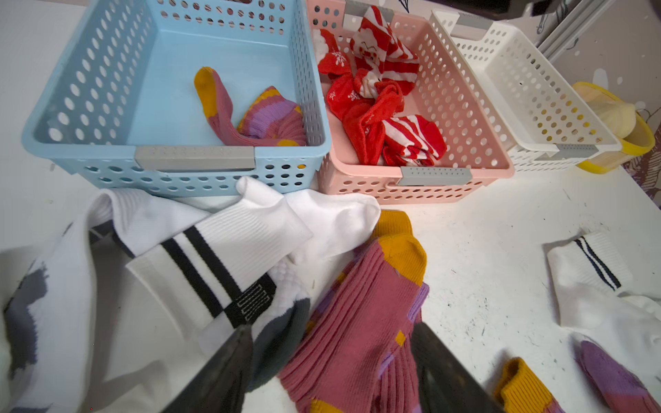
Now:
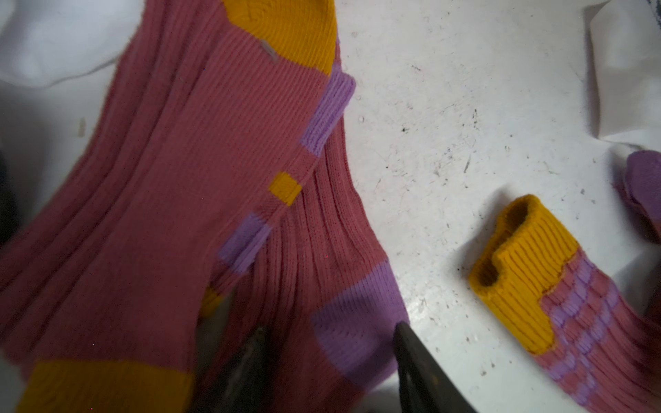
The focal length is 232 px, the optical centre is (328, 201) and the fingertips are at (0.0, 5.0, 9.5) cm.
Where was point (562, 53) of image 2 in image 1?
[532, 270]
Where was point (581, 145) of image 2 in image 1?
[550, 329]
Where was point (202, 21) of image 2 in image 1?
[375, 259]
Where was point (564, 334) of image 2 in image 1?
out of view
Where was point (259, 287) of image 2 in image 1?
[385, 390]
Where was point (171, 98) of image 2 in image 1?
[362, 291]
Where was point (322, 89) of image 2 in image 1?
[416, 291]
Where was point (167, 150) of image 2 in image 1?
[360, 313]
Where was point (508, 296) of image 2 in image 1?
out of view
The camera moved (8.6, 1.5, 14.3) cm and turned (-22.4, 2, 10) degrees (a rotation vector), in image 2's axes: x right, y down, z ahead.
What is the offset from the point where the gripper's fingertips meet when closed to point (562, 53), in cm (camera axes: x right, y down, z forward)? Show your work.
In image 1: (532, 270)
Lens distortion: small, but non-square pixels can throw off triangulation
Estimated depth ~ 16.5 cm
Right of the camera ~ 16.6 cm
Down from the camera ~ -9.9 cm
Offset = (right, down, depth) - fingertips = (16.6, -9.9, 16.5) - (0.0, 5.0, 9.5) = (16.6, -14.9, 7.0) cm
Between the fingers? no
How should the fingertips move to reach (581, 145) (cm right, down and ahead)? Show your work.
In image 1: (550, 329)
Lens distortion: small
Without the rotation = (550, 329) rotated by (22.4, -2, -10) degrees = (525, 192)
Parallax in x = 525 - 581 = -56 px
Pixels from centre = 525 - 328 = 197 px
Depth = (focal length * move right - pixels from centre * move ahead) / parallax = (232 * 8.6 - 197 * 14.3) / (-56) = (1995.2 - 2817.1) / (-56) = -821.9 / (-56) = 14.7 cm
Right of the camera ~ 16.0 cm
Down from the camera ~ -3.3 cm
Offset = (right, down, depth) - fingertips = (16.0, -3.3, 14.7) - (0.0, 5.0, 9.5) = (16.0, -8.3, 5.2) cm
Between the fingers? no
